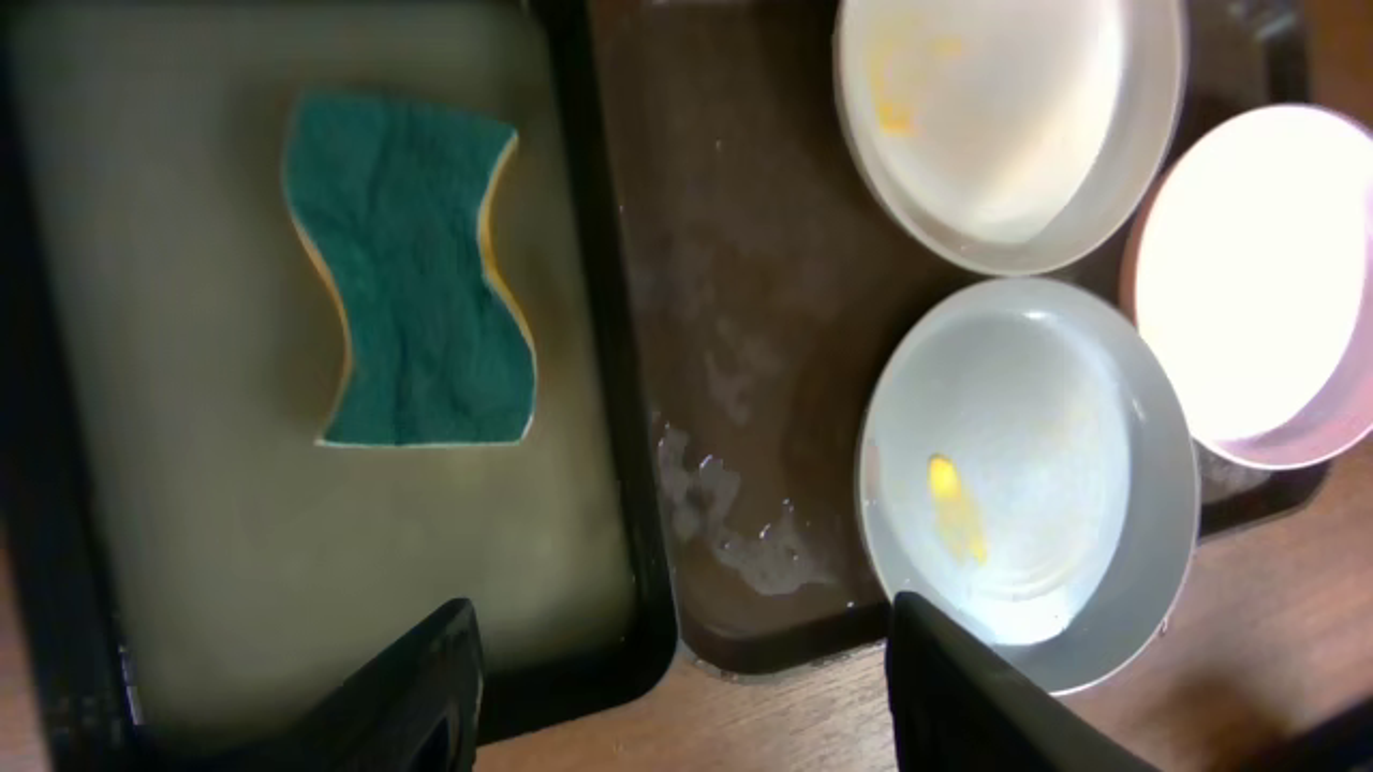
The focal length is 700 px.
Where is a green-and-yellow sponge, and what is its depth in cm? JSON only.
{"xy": [393, 161], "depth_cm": 22.6}
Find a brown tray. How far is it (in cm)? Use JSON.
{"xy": [784, 286], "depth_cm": 30.2}
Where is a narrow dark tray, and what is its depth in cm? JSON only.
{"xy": [573, 687], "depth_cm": 26.2}
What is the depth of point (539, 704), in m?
0.255
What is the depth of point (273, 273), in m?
0.242
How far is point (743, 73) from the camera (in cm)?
29.6
